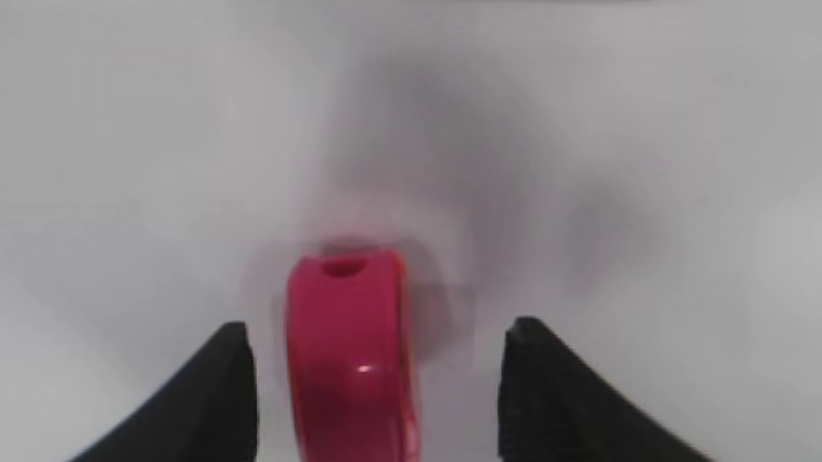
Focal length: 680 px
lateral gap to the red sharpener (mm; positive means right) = -4
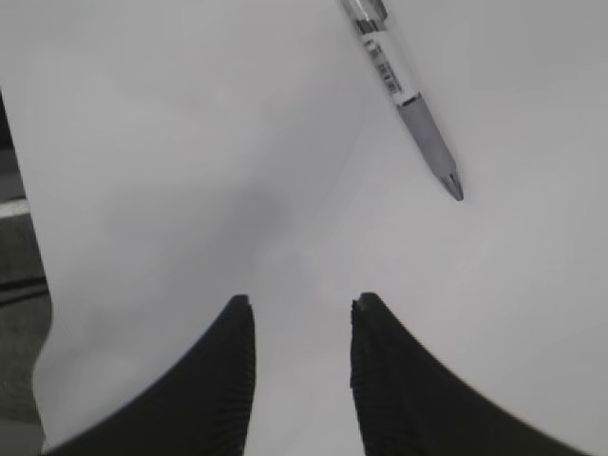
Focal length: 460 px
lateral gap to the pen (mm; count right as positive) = 32
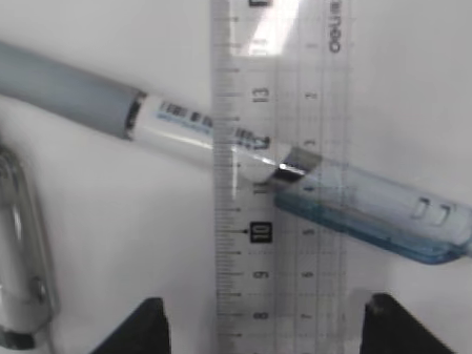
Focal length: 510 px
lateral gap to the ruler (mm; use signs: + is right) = 4
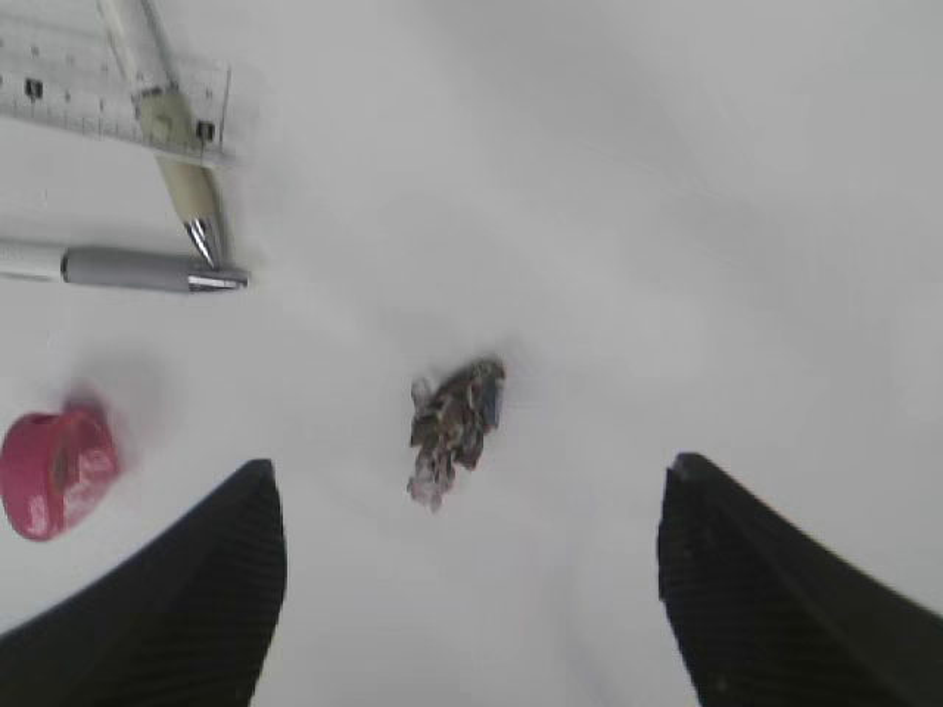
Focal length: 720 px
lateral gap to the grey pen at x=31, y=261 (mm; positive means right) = -136
